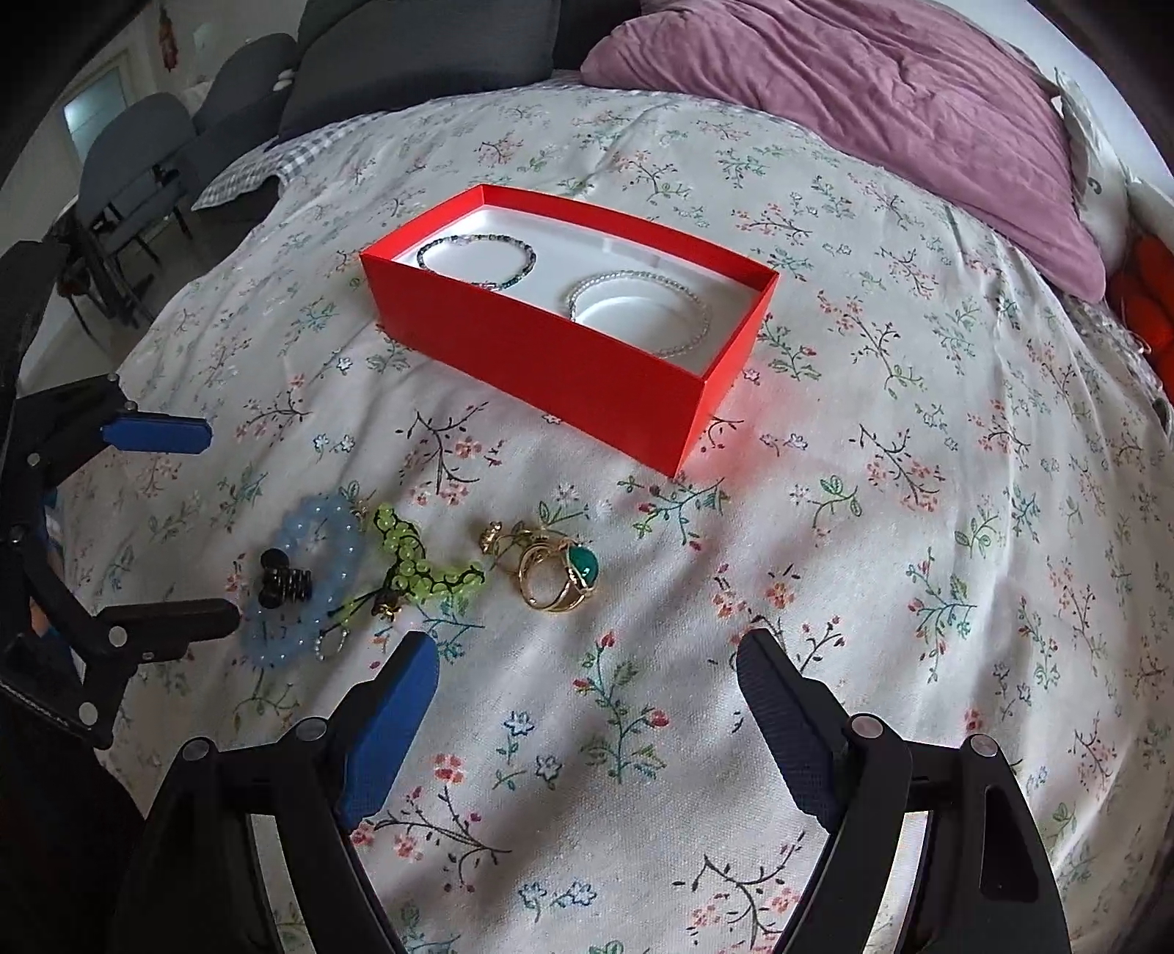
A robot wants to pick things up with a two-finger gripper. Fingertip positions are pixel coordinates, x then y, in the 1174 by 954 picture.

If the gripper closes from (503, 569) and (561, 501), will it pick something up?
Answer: No

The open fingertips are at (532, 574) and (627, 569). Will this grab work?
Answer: Yes

